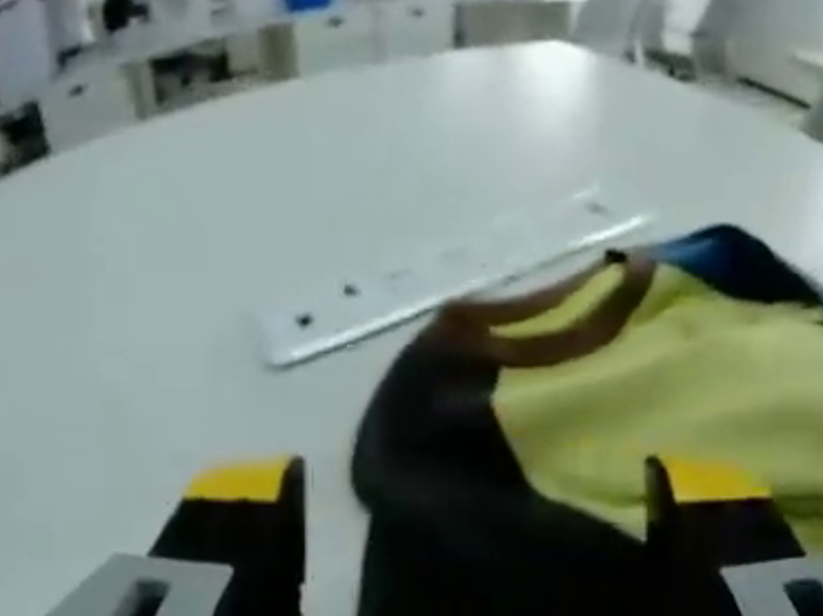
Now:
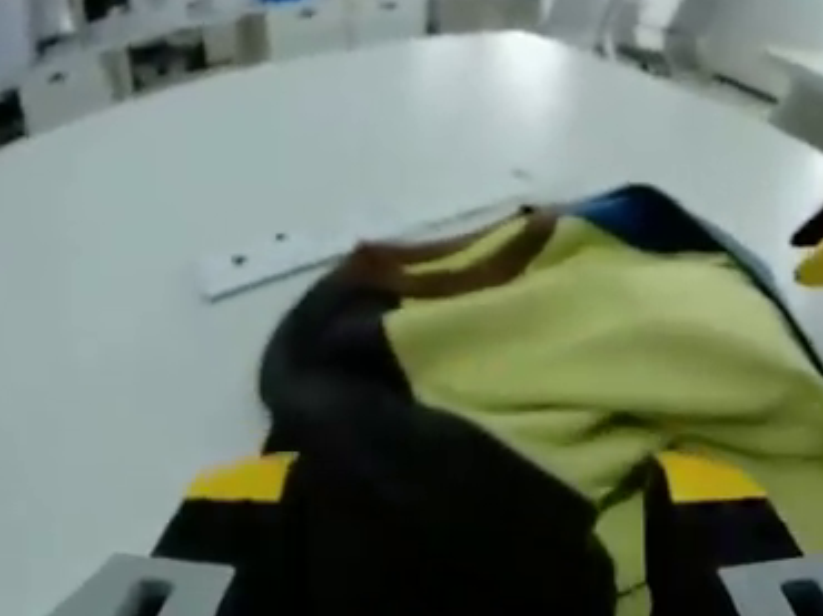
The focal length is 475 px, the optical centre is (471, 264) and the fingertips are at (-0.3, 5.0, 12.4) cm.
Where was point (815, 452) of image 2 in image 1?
out of view
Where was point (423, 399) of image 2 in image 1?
[543, 491]
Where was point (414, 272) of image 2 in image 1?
[508, 334]
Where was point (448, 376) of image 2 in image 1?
[567, 462]
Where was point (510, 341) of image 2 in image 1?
[626, 415]
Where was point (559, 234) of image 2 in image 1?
[656, 285]
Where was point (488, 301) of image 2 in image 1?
[598, 370]
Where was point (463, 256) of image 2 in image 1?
[560, 315]
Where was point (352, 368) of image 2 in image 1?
[451, 453]
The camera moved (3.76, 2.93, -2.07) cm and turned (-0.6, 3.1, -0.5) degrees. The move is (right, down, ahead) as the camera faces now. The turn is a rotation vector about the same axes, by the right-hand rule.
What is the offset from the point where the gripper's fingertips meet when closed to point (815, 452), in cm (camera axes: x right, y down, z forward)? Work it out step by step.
Same point in image 1: out of view, so can't triangulate
Estimated depth ≈ 13.3 cm
Right of the camera ≈ 12.9 cm
Down from the camera ≈ 7.1 cm
Offset = (right, down, depth) − fingertips = (12.9, 7.1, 13.3) − (-0.3, 5.0, 12.4) = (13.2, 2.1, 0.9) cm
Between the fingers? no
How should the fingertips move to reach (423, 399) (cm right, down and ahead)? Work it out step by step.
Same point in image 1: (543, 491)
Lens distortion: too large to triangulate
Estimated depth ≈ 19.1 cm
Right of the camera ≈ -2.0 cm
Down from the camera ≈ 5.6 cm
Offset = (right, down, depth) − fingertips = (-2.0, 5.6, 19.1) − (-0.3, 5.0, 12.4) = (-1.7, 0.6, 6.7) cm
Between the fingers? no
